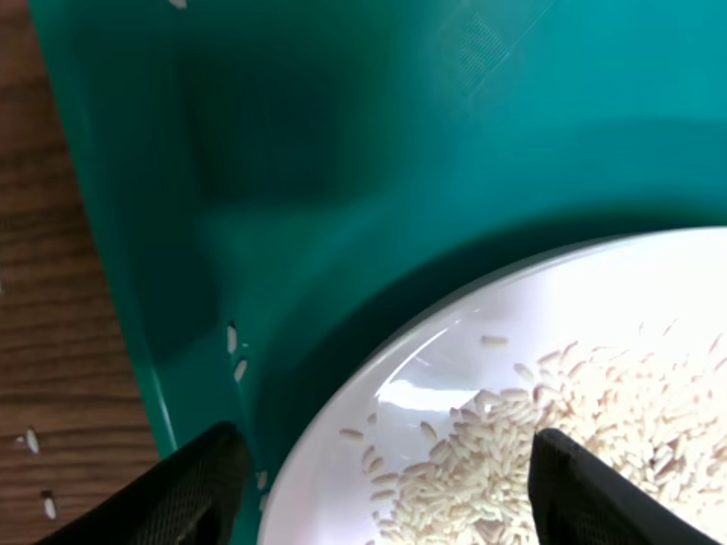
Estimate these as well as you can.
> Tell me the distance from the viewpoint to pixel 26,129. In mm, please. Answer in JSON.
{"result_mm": 102}
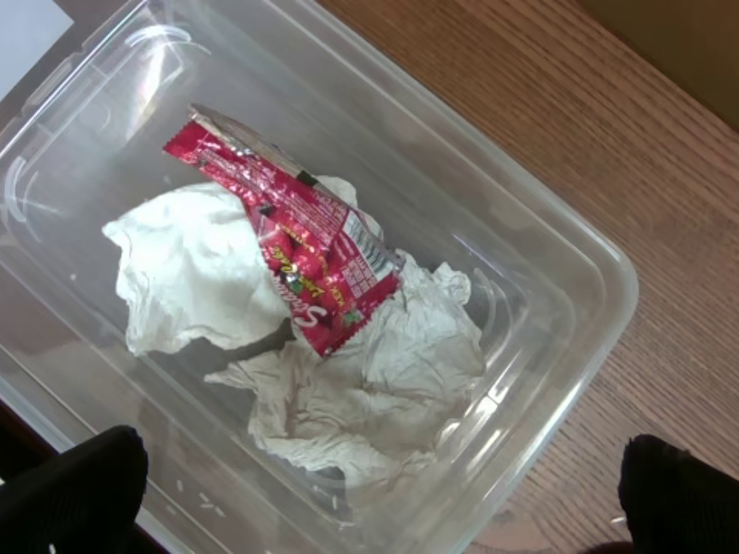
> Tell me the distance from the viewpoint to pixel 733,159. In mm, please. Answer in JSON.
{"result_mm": 288}
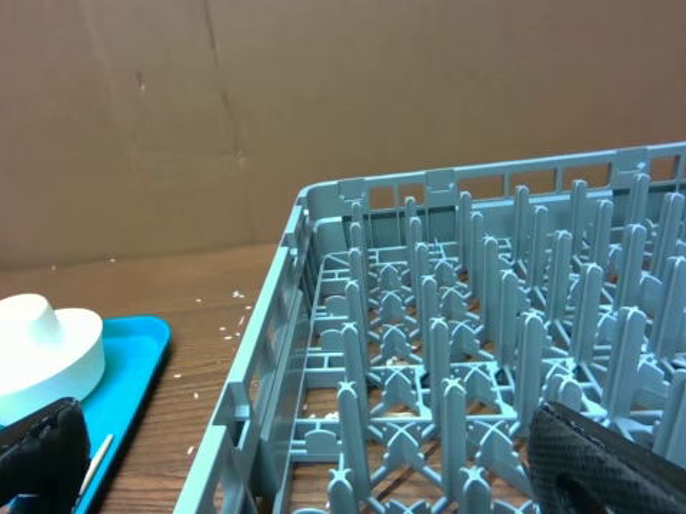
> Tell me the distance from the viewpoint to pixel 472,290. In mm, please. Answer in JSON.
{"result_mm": 445}
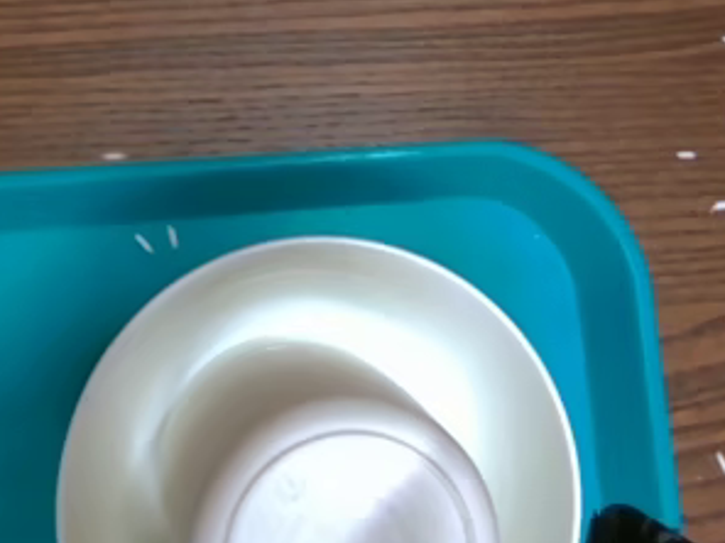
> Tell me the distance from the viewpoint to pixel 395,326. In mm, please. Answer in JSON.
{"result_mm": 179}
